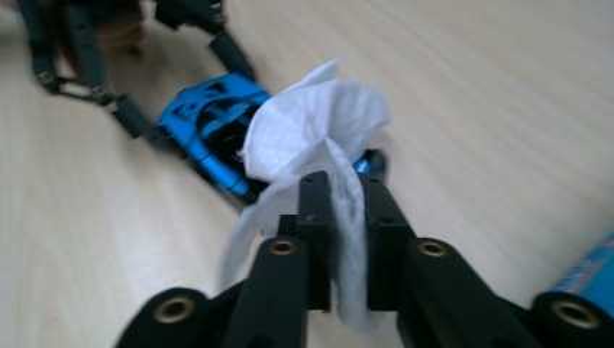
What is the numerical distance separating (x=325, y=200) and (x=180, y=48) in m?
0.238

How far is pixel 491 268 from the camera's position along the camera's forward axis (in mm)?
161

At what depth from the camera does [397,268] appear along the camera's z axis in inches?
2.85

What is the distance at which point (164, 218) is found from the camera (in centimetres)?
17.8

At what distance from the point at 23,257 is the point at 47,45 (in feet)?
0.366

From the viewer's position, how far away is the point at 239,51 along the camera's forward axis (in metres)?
0.215

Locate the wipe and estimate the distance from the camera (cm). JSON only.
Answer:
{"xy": [319, 131], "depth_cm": 14.0}

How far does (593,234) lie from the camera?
171mm

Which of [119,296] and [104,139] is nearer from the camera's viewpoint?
[119,296]

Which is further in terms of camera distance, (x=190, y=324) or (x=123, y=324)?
(x=123, y=324)

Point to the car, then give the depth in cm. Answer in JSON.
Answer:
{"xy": [209, 134], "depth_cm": 18.0}

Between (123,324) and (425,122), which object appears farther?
(425,122)

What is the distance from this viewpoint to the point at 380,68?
0.246 metres

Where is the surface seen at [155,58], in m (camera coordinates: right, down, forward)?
(-0.122, -0.093, 0.254)

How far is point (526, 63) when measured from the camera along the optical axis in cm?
24.8

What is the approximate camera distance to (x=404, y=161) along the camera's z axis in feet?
0.650

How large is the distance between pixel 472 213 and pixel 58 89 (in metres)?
0.236

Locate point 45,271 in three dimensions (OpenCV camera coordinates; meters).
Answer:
(-0.135, 0.051, 0.162)

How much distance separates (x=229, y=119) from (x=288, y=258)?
0.138 meters
